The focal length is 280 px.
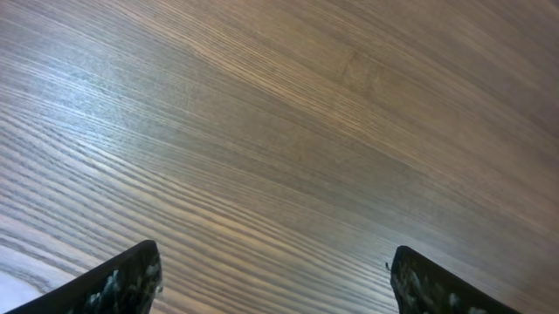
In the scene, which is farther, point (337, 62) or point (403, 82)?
point (403, 82)

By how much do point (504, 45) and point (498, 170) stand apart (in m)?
0.20

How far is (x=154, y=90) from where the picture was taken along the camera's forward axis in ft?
0.87

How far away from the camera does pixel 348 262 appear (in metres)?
0.30

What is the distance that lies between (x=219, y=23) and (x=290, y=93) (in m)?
0.10

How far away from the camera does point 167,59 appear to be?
27.4cm

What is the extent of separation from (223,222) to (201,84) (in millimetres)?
137

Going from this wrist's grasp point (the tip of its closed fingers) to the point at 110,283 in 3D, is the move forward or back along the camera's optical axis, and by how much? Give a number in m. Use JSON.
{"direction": "back", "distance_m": 0.027}

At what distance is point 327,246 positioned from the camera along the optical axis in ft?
0.96

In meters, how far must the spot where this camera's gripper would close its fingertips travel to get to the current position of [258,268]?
0.19

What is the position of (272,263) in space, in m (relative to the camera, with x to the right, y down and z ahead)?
(-0.007, 0.103, 0.275)

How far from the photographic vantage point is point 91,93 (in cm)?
25.0

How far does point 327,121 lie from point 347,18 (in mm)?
137

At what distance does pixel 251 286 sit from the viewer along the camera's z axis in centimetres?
26.6

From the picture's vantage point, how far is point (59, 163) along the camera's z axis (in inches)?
9.27

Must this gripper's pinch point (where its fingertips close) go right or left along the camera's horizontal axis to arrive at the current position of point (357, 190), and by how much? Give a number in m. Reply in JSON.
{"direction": "right", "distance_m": 0.087}

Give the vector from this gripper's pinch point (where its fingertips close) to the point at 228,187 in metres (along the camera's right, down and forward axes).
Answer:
(-0.049, -0.004, 0.178)

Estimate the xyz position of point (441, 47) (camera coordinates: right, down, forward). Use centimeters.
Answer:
(22.1, -15.1, 38.4)

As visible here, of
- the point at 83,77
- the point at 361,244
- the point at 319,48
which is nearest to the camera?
the point at 83,77

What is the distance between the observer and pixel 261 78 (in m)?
0.30

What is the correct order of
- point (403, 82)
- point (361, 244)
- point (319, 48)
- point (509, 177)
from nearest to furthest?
point (361, 244), point (319, 48), point (403, 82), point (509, 177)

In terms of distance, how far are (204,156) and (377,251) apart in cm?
21.1

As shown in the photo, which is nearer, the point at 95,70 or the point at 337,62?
the point at 95,70

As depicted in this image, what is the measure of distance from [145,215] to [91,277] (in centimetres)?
19.9

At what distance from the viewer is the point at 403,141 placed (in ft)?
1.12

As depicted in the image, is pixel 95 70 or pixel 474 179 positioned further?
pixel 474 179

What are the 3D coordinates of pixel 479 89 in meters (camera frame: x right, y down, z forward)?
(0.281, -0.096, 0.394)
